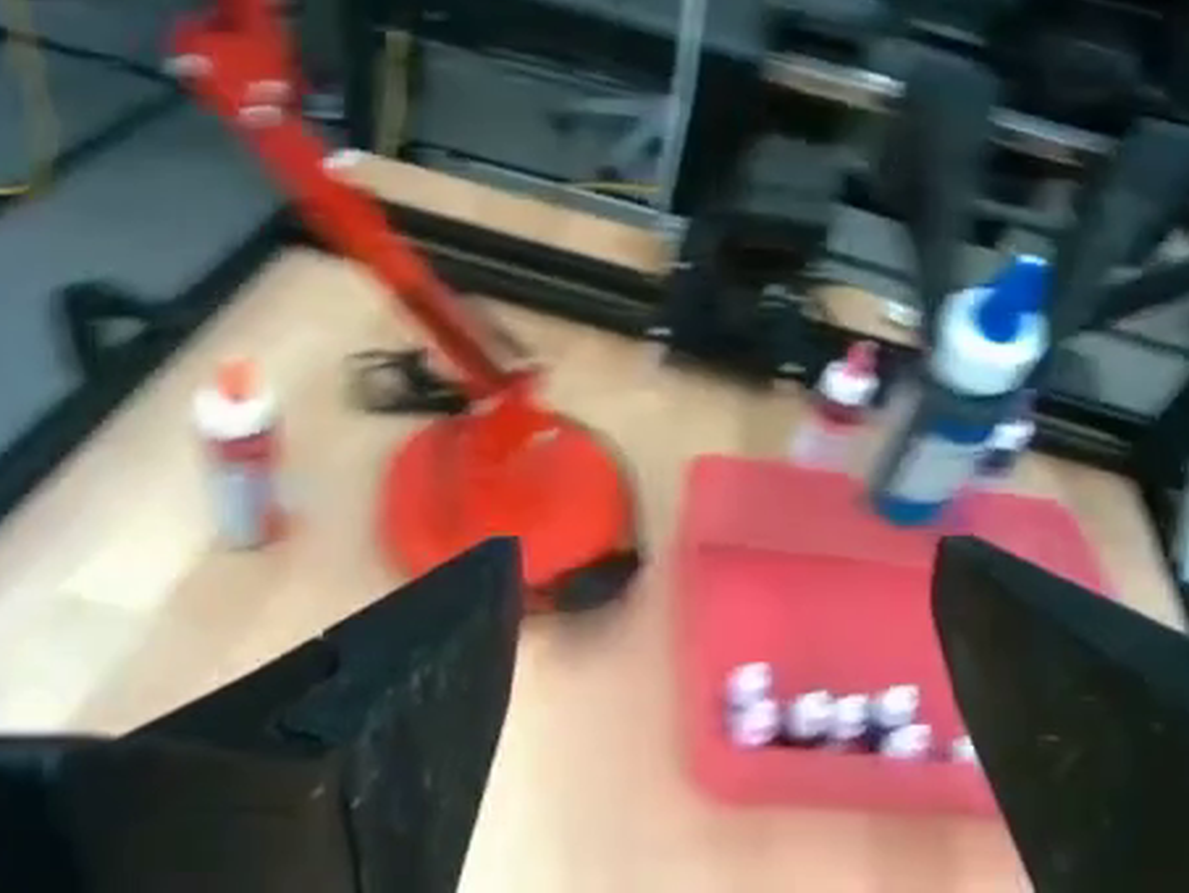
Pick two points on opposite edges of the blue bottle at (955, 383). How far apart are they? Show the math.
True size ~ 2.8 cm
Opposite edges: (924, 368), (1008, 410)
Apparent size = sqrt((1008 - 924)**2 + (410 - 368)**2) = 94 px
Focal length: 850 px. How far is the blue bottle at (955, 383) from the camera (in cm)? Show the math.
Distance = focal length * true size / apparent size = 850 * 2.8 / 94 = 25.3 cm
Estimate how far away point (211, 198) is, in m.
2.132
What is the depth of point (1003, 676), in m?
0.084
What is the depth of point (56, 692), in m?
0.386
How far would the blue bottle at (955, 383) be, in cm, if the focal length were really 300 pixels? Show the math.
Distance = focal length * true size / apparent size = 300 * 2.8 / 94 = 8.9 cm
